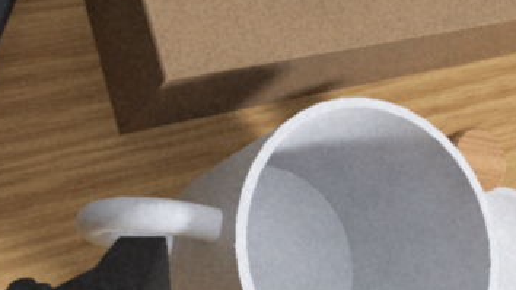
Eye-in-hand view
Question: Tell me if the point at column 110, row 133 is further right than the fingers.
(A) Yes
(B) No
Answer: B

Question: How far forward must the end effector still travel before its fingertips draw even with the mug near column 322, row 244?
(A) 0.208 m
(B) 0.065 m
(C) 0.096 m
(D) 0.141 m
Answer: D

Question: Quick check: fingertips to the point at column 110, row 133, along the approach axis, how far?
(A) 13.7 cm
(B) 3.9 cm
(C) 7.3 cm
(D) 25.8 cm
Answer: A

